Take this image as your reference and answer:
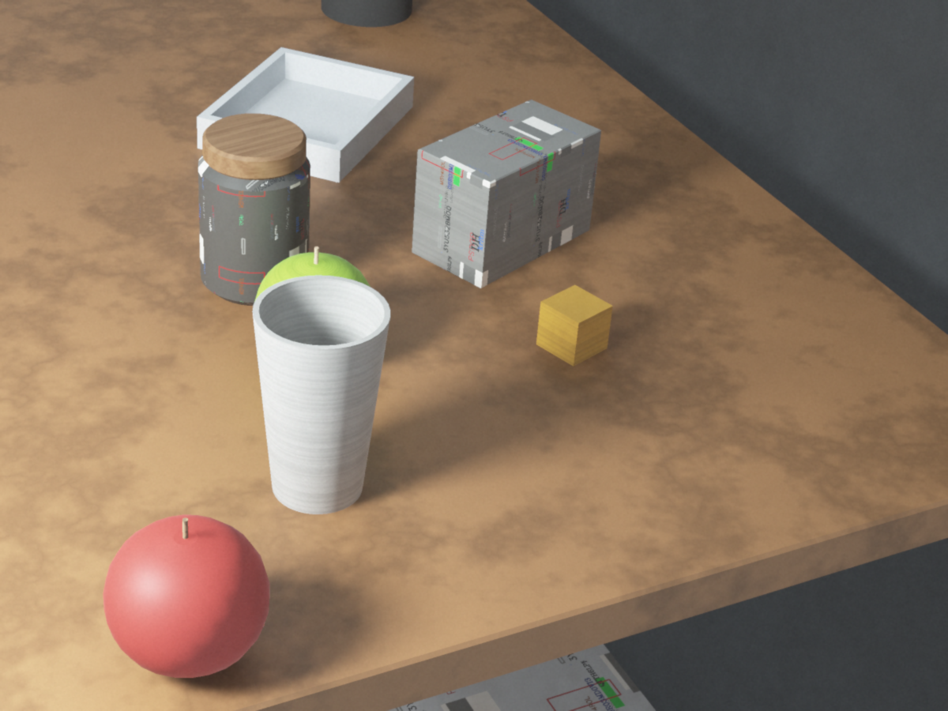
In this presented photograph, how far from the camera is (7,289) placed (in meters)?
1.071

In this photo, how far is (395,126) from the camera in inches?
50.85

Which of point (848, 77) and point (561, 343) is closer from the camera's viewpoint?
point (561, 343)

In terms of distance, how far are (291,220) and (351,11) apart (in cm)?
43.6

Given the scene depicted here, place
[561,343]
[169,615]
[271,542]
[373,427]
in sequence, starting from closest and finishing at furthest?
1. [169,615]
2. [271,542]
3. [373,427]
4. [561,343]

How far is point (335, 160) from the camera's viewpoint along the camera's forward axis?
1206 mm

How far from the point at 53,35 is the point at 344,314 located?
595 millimetres

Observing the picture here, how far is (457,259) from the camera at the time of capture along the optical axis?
1.113m

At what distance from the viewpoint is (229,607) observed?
2.536 ft

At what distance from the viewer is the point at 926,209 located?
122.0 cm

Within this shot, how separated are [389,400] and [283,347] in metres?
0.162

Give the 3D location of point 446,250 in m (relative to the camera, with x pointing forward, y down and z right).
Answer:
(1.117, -0.067, -0.017)

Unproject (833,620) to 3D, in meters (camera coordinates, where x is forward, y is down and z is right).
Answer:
(1.423, 0.215, 0.291)

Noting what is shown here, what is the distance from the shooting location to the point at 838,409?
1.025 meters

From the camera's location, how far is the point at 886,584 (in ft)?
4.423

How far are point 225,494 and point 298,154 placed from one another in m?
0.223

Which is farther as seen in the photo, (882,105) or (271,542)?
(882,105)
